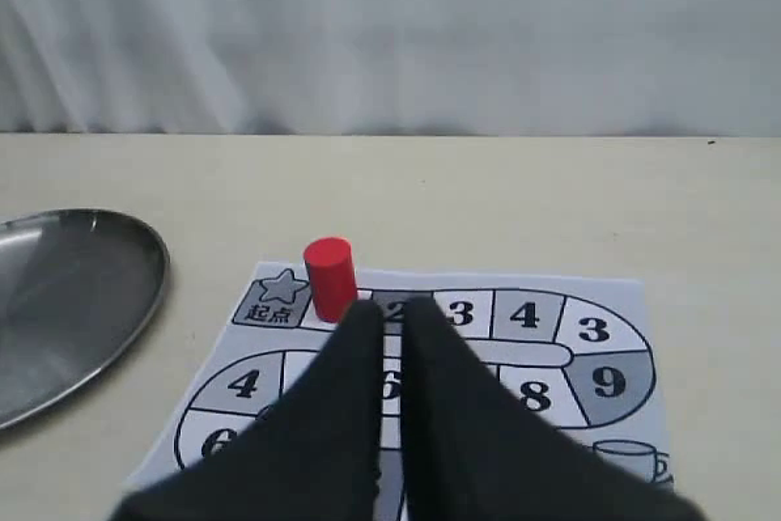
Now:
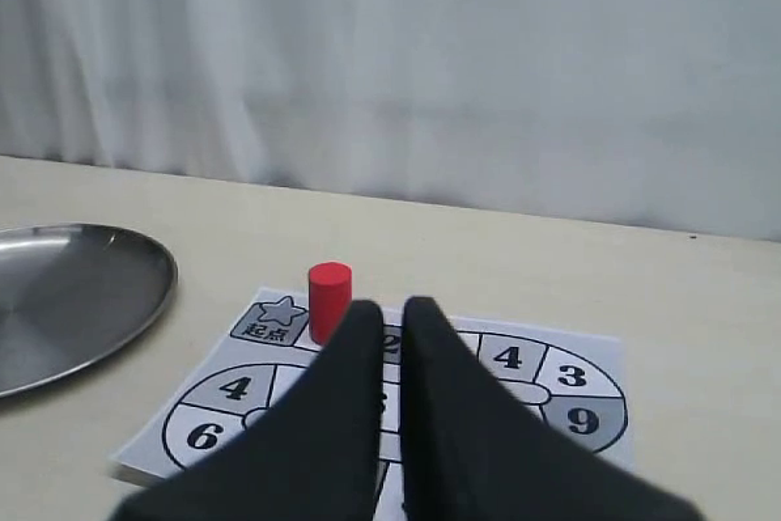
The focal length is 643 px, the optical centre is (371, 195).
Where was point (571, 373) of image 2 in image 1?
[592, 327]
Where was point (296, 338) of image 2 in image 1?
[301, 317]
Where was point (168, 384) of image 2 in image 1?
[175, 388]
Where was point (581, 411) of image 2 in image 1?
[606, 370]
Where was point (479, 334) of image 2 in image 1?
[492, 291]
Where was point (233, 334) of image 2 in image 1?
[235, 320]
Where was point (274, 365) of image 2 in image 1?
[281, 353]
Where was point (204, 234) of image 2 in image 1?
[192, 203]
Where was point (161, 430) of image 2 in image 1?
[173, 442]
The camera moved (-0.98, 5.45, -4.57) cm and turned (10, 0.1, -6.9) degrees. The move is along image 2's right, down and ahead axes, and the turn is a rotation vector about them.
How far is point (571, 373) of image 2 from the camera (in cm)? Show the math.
Match in image 1: (592, 327)
Lens distortion: small
Without the rotation = (592, 327) rotated by (-10, -0.1, 6.9) degrees = (578, 477)
Parallax in y = 477 - 373 = 104 px
Pixels from centre = 477 - 195 = 282 px
Depth = (focal length * move down - pixels from centre * move ahead) / parallax = (643 * 5.45 - 282 * (-4.57)) / 104 = (3504.35 - (-1288.74)) / 104 = 4793.09 / 104 = 46.1 cm
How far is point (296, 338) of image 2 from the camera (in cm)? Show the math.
Match in image 1: (301, 317)
Lens distortion: small
Without the rotation = (301, 317) rotated by (-10, -0.1, 6.9) degrees = (275, 428)
Parallax in y = 428 - 338 = 90 px
Pixels from centre = 428 - 195 = 233 px
Depth = (focal length * move down - pixels from centre * move ahead) / parallax = (643 * 5.45 - 233 * (-4.57)) / 90 = (3504.35 - (-1064.81)) / 90 = 4569.16 / 90 = 50.8 cm
